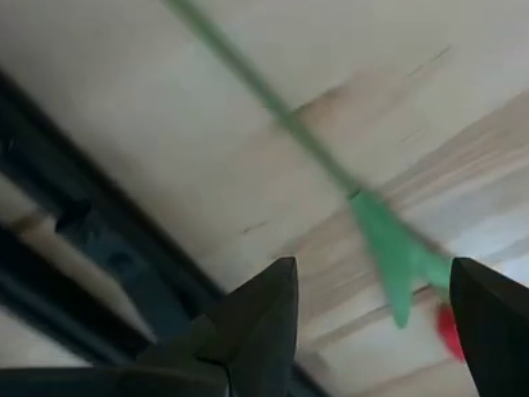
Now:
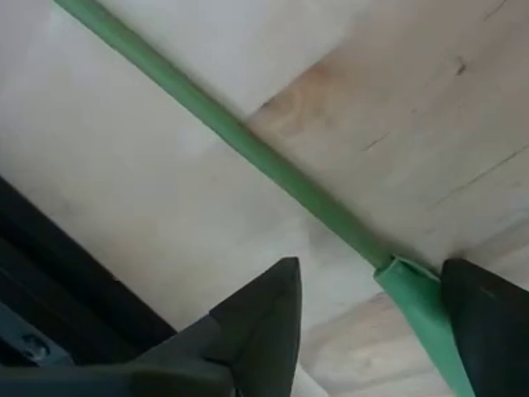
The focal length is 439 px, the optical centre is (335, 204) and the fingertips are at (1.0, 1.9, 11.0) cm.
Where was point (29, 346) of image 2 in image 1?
[121, 261]
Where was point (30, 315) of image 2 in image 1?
[125, 238]
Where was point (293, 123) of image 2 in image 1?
[315, 118]
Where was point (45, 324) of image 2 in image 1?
[133, 245]
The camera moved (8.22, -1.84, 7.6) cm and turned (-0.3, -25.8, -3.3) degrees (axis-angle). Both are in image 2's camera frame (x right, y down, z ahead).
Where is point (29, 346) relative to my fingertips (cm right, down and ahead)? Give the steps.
In image 1: (121, 261)
Lens distortion: small
Without the rotation = (121, 261) rotated by (0.3, 25.8, 3.3) degrees = (331, 247)
Shift in x = 331 - 29 = 302 px
Pixels from centre = 331 - 335 = -4 px
Depth = (focal length * move right - pixels from centre * move ahead) / shift = (439 * 8.22 - (-4) * 7.6) / 302 = (3608.58 - (-30.4)) / 302 = 3638.98 / 302 = 12.0 cm
Right of the camera ~ -8.5 cm
Down from the camera ~ 4.0 cm
Offset = (right, down, depth) - fingertips = (-8.5, 4.0, 12.0) - (1.0, 1.9, 11.0) = (-9.5, 2.1, 1.0) cm
If I closed now, would that point be between the fingertips? no
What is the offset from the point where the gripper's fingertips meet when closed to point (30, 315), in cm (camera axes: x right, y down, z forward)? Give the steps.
In image 1: (125, 238)
Lens distortion: small
Without the rotation = (125, 238) rotated by (0.3, 25.8, 3.3) degrees = (335, 227)
Shift in x = 335 - 30 = 305 px
Pixels from centre = 335 - 335 = 0 px
Depth = (focal length * move right - pixels from centre * move ahead) / shift = (439 * 8.22 - 0 * 7.6) / 305 = (3608.58 - 0) / 305 = 3608.58 / 305 = 11.8 cm
Right of the camera = (x - centre x) * depth / focal length = (30 - 335) * 11.8 / 439 = -8.2 cm
Down from the camera = (y - centre y) * depth / focal length = (315 - 204) * 11.8 / 439 = 3.0 cm
Offset = (right, down, depth) - fingertips = (-8.2, 3.0, 11.8) - (1.0, 1.9, 11.0) = (-9.2, 1.1, 0.8) cm
If I closed now, would that point be between the fingertips? no
